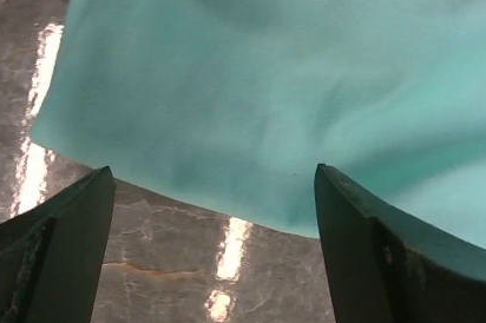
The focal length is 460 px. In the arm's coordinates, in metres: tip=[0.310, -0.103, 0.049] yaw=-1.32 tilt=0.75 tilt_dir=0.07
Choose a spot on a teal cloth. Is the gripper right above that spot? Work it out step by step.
Teal cloth: at (365, 5)
Going straight down, the gripper lands at: (197, 154)
Gap right in the picture ≈ 0.069 m
Gap up in the picture ≈ 0.060 m
Picture right, in the arm's axes = (cos(yaw), sin(yaw)) = (cos(-1.32), sin(-1.32)) = (0.248, -0.969)
Picture up, in the arm's axes = (-sin(yaw), cos(yaw)) = (0.969, 0.248)
Move = gap right · picture right + gap up · picture up = 0.069 · (0.248, -0.969) + 0.060 · (0.969, 0.248) = (0.075, -0.052) m
Goal = tip + move = (0.310, -0.103) + (0.075, -0.052) = (0.385, -0.155) m
Length of the move = √(0.075² + (-0.052)²) = 0.091 m
Lined up (within 0.02 m)? 0.091 ≥ 0.02, so no
